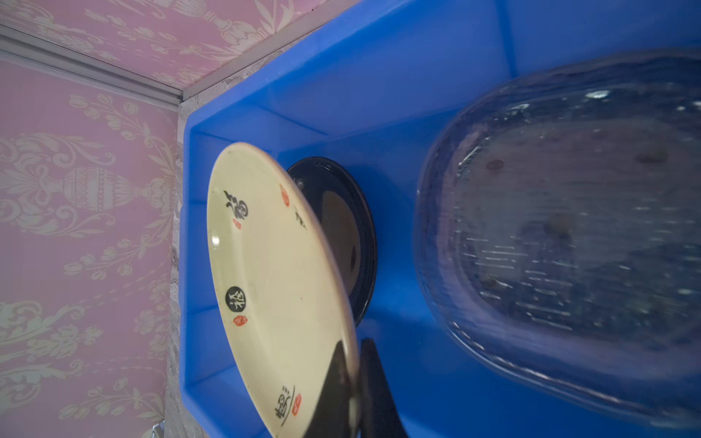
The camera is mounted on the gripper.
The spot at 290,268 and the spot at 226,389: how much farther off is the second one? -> approximately 9.1 cm
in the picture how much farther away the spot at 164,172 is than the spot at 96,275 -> approximately 7.8 cm
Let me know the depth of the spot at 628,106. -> approximately 10.8 cm
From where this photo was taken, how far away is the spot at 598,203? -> approximately 12.1 cm
